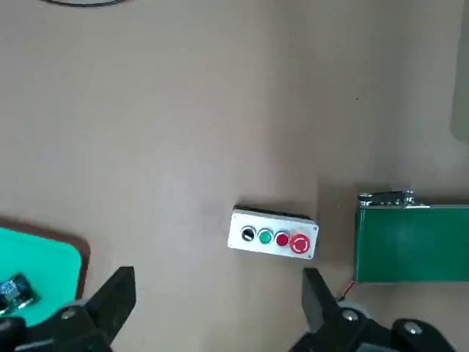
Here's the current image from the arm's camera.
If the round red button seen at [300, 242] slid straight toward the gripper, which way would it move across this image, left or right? left
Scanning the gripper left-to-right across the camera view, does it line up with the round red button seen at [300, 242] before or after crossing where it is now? after
